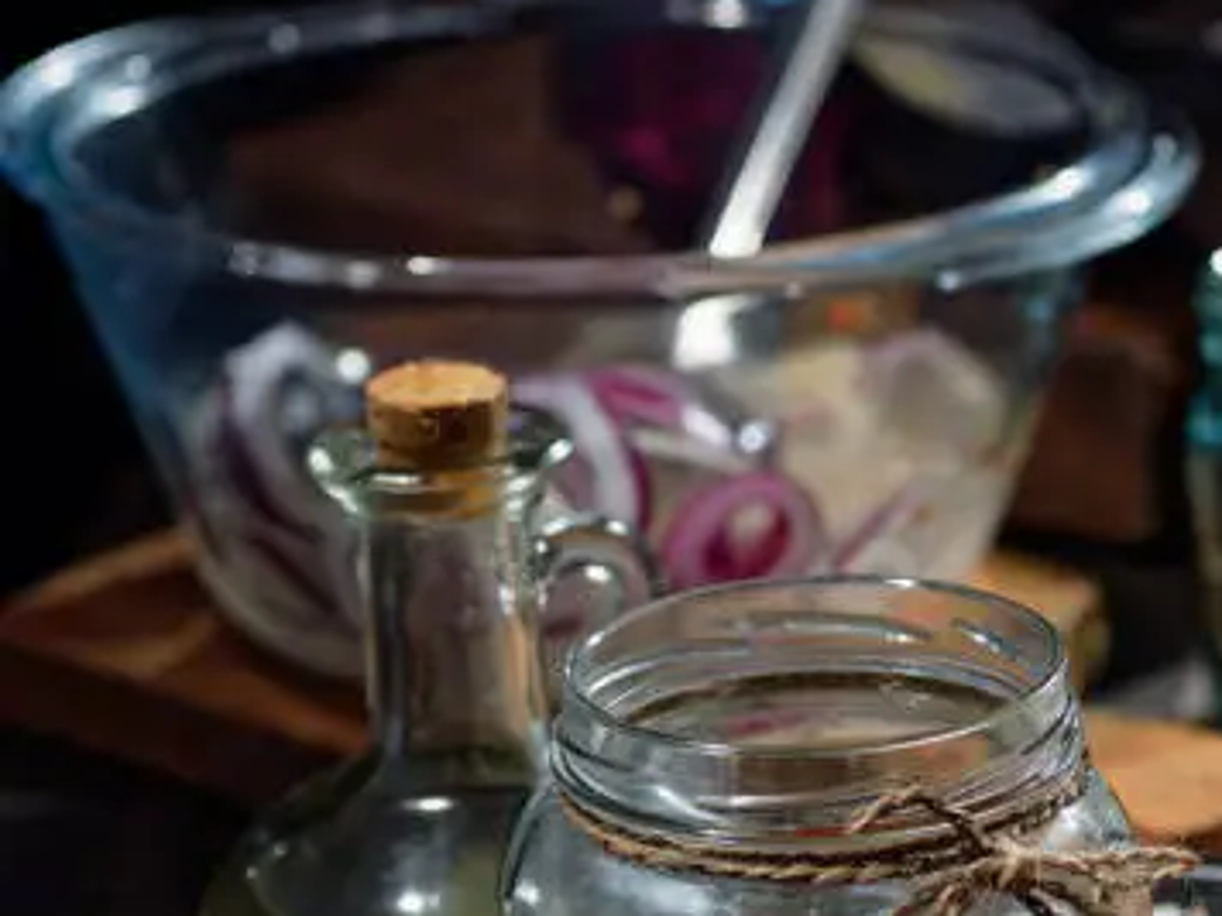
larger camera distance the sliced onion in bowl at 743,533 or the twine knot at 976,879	sliced onion in bowl
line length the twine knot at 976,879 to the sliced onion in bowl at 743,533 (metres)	0.266
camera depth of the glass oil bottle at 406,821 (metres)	0.986
